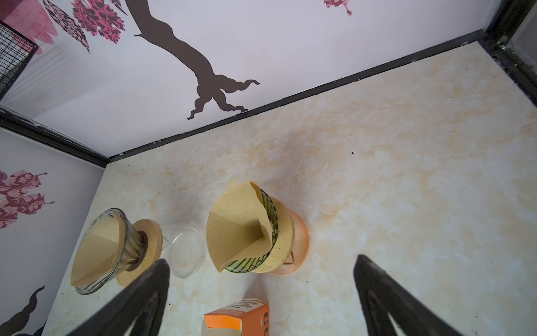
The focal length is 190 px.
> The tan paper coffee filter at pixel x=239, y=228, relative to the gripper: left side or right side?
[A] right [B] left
[B]
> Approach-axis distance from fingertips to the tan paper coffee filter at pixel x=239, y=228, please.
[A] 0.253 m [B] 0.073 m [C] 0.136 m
[C]
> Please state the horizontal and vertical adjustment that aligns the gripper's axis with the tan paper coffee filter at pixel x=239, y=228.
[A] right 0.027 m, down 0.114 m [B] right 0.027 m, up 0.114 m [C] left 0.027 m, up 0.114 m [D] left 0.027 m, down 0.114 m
[D]
